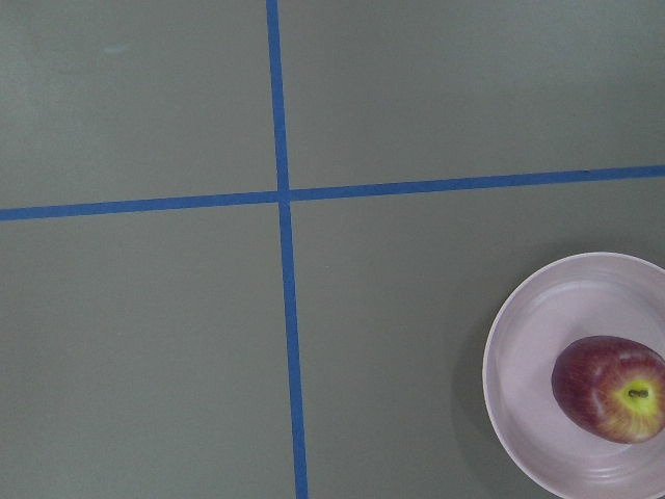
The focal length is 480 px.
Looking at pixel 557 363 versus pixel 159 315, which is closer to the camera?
pixel 557 363

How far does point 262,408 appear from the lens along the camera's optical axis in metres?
0.413

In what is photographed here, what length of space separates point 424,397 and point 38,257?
358 millimetres

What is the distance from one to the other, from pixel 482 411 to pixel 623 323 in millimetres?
144

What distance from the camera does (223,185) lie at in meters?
0.430

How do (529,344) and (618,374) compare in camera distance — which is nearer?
(618,374)

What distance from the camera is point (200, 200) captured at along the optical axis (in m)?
0.428

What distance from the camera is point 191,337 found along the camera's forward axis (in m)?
0.418

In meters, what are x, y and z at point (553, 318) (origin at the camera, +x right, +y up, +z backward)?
(0.190, -0.058, -0.416)

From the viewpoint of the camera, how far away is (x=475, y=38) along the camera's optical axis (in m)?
0.442

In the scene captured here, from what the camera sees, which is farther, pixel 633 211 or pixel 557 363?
pixel 633 211

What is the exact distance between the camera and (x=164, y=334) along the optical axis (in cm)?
41.8

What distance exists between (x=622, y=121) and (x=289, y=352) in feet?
1.197

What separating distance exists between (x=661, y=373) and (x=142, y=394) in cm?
40.6

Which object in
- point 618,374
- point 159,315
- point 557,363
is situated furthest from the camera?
point 159,315

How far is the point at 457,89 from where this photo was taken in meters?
0.438

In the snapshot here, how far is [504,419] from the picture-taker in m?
0.402

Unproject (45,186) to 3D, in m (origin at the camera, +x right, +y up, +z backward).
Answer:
(-0.256, 0.058, -0.429)

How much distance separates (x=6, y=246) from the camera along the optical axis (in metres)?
0.424

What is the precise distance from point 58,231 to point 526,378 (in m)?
0.426

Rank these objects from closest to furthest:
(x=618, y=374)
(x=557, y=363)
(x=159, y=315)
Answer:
(x=618, y=374)
(x=557, y=363)
(x=159, y=315)

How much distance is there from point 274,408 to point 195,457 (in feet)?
0.257

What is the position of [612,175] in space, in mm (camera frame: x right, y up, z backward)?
(251, 69, -432)
